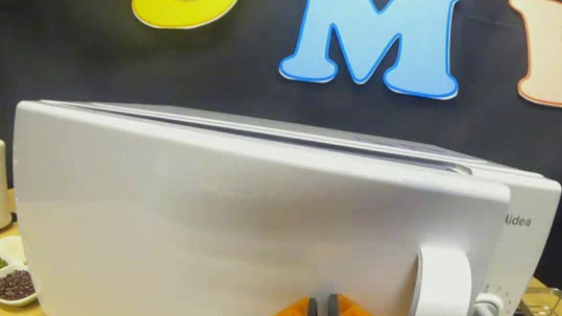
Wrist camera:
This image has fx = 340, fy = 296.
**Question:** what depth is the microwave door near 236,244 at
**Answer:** 0.148 meters or so.

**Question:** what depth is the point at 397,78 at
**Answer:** 0.581 meters or so.

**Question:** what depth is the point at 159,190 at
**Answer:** 0.156 meters or so.

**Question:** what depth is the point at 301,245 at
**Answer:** 0.141 meters or so.

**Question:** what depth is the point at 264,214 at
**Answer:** 0.143 meters or so.

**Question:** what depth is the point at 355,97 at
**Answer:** 0.598 meters or so.

